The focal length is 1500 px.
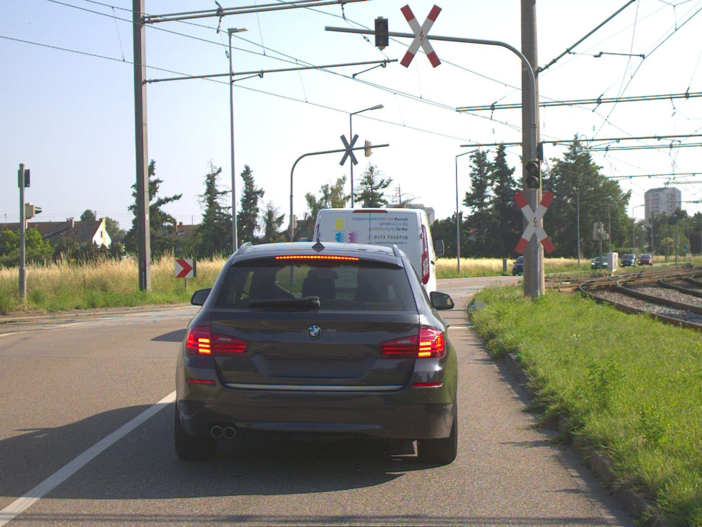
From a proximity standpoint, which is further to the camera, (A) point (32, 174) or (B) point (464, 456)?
(A) point (32, 174)

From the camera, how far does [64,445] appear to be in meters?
10.8

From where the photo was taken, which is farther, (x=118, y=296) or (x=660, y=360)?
(x=118, y=296)

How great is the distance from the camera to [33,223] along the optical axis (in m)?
33.8

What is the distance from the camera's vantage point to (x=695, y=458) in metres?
8.85

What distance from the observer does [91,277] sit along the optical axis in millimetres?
40548

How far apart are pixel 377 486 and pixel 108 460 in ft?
6.52

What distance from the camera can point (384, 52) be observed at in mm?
30052

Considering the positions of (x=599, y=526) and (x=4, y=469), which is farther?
(x=4, y=469)

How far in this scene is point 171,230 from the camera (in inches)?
1646

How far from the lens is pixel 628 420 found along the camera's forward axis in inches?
426

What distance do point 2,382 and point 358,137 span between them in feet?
148

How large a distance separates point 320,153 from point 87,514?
5223cm

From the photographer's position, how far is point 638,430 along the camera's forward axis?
33.3 feet

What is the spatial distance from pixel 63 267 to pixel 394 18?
13459 mm

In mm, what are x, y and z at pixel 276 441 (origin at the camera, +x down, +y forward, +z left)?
(1122, 9550, 475)

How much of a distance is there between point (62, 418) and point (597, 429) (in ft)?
14.9

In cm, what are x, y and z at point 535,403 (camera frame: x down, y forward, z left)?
(128, 1391, -170)

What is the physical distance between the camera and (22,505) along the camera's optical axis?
27.6 ft

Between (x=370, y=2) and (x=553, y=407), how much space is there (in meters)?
25.5

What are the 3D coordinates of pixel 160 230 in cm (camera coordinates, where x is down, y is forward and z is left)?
(-87, 3978, 503)

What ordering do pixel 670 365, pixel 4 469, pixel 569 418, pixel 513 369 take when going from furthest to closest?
pixel 513 369 > pixel 670 365 > pixel 569 418 > pixel 4 469

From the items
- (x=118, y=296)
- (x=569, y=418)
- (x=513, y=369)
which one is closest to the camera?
(x=569, y=418)
